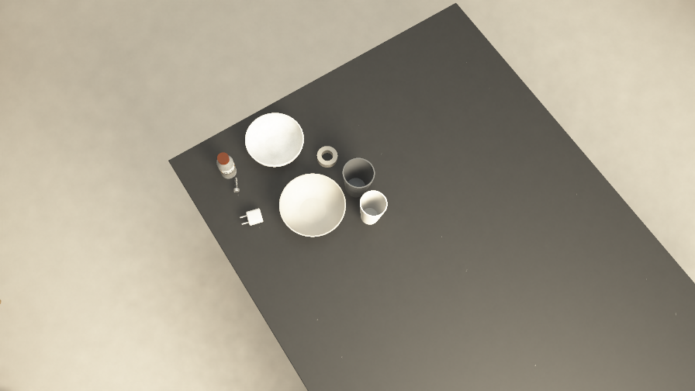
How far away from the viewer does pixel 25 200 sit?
229.5 centimetres

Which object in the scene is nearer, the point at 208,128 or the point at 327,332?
the point at 327,332

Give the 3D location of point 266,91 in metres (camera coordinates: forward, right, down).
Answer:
(2.526, -0.383, -0.489)

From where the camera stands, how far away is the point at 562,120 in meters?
2.561

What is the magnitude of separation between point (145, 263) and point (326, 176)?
1.176m

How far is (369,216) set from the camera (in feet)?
4.405

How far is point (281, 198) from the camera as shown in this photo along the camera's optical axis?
4.615 ft

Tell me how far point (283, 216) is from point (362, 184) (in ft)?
0.795

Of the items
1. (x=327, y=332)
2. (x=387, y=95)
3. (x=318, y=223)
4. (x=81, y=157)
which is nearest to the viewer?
(x=327, y=332)

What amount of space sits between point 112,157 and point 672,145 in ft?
8.520

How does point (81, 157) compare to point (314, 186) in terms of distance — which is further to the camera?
point (81, 157)

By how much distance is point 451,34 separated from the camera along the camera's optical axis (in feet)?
5.453

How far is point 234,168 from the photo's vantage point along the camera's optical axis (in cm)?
144.5

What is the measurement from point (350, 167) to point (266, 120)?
0.930 feet

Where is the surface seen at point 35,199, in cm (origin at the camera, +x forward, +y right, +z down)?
(229.9, -134.2, 1.8)

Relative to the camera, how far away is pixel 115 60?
253.7 cm

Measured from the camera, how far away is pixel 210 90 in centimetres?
251.3

